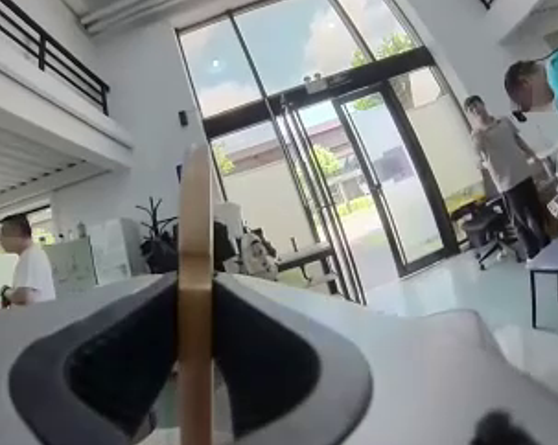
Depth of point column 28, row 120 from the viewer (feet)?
4.6 feet.
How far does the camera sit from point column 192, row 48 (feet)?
11.4 feet.
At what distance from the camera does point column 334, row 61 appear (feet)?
11.9 feet.
